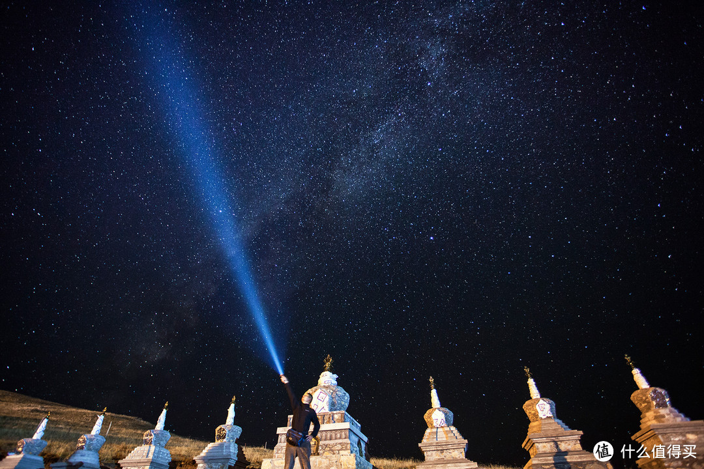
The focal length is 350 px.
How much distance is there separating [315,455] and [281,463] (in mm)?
1048

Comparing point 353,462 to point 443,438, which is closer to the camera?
point 353,462

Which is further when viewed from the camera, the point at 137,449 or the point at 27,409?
the point at 27,409

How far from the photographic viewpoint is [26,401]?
20234 millimetres

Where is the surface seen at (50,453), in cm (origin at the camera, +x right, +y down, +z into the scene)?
(-1620, 1178, 1902)

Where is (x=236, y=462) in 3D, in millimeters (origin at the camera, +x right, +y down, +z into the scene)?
(-4878, 9632, 14922)

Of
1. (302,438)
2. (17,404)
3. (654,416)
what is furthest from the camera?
(17,404)

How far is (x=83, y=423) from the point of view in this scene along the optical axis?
2802 cm

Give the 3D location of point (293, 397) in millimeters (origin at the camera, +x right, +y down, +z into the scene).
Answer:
(-1359, 3802, 8242)

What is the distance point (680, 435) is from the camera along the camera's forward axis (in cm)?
1241

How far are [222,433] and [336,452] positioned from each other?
6593 millimetres

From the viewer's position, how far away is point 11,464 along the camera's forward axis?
10797mm

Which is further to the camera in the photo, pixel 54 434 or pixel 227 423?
pixel 54 434

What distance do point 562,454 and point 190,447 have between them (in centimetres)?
2950

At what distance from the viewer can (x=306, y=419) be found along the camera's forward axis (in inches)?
315

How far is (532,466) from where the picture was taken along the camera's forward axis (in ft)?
46.2

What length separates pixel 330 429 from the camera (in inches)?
480

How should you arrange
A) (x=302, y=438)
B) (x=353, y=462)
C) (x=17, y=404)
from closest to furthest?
(x=302, y=438) → (x=353, y=462) → (x=17, y=404)

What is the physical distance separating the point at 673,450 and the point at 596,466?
257 cm

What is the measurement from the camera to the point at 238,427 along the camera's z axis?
16109mm

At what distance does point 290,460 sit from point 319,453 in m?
4.57

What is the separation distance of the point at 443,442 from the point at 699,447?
28.1ft

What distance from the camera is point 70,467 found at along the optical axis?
1238 cm
